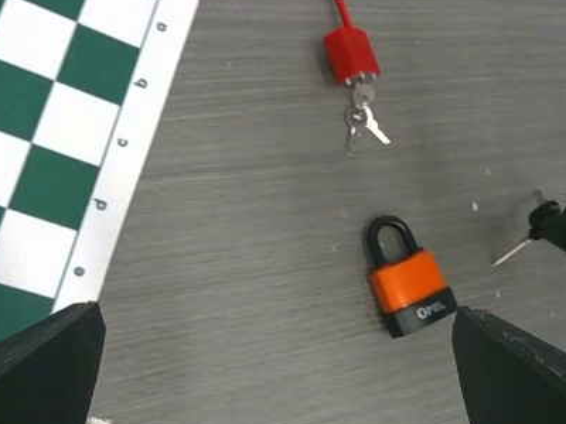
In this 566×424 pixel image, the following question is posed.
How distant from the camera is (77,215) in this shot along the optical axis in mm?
323

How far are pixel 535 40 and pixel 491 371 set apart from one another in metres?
0.419

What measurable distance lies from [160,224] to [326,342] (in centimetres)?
12.0

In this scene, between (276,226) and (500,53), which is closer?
(276,226)

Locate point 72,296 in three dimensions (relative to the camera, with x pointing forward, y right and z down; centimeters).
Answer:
(31.4, -10.8, 4.4)

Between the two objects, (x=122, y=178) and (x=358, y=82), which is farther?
(x=358, y=82)

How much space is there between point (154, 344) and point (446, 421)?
7.58 inches

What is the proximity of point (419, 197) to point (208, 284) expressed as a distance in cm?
15.5

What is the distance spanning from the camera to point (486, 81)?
0.447 m

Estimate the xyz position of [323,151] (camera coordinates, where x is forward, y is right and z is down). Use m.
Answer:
(0.386, 0.025, -0.037)

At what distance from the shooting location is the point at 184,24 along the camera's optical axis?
36.6 cm

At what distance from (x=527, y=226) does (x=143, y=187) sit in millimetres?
270

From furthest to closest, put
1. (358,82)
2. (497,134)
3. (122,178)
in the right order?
(497,134)
(358,82)
(122,178)

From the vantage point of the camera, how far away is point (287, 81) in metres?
0.386

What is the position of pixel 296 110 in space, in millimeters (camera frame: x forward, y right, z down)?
(385, 8, -63)

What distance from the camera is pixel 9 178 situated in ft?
1.028

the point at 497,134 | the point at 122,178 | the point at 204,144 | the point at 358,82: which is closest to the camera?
the point at 122,178

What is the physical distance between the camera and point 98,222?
0.326 metres

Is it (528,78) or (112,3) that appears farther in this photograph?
(528,78)

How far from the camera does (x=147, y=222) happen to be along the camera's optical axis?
337mm

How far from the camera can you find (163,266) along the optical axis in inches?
13.20

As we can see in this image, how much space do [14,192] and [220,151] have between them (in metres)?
0.114

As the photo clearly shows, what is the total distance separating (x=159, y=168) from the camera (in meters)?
0.345
